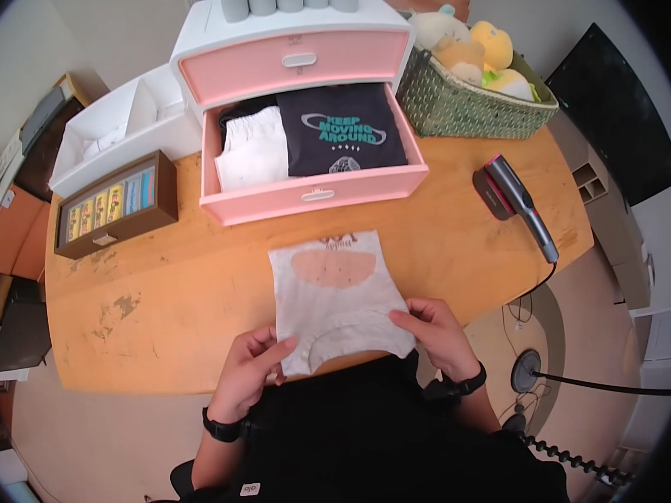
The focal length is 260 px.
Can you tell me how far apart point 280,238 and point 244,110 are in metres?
0.229

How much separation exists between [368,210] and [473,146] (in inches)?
12.28

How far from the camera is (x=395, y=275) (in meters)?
0.409

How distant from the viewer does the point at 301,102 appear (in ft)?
1.157

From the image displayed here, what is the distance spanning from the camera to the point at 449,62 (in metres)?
0.341

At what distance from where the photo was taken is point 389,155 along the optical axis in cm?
36.3

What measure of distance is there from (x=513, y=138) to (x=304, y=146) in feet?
1.755

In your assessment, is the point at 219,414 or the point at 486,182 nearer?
the point at 219,414

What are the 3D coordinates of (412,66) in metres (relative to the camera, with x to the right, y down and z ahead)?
(0.154, -0.346, 0.378)

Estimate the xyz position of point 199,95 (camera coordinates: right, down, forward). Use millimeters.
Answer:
(-199, -235, 295)

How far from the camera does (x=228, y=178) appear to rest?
0.344 meters

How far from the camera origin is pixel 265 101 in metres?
0.383

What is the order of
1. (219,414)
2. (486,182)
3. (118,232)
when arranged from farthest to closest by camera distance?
(486,182) → (118,232) → (219,414)

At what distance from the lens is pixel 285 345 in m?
0.282

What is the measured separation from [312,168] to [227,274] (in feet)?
0.680

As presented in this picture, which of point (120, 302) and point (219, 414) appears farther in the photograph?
point (120, 302)

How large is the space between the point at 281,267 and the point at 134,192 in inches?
12.10

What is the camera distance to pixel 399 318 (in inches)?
12.43

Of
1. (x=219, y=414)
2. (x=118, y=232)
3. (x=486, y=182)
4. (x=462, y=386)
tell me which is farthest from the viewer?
(x=486, y=182)

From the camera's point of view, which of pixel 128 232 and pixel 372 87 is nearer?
pixel 128 232

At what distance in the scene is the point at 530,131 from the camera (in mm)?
467

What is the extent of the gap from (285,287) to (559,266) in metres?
0.673

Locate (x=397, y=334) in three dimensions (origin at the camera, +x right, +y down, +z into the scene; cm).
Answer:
(8.4, 11.1, 32.4)
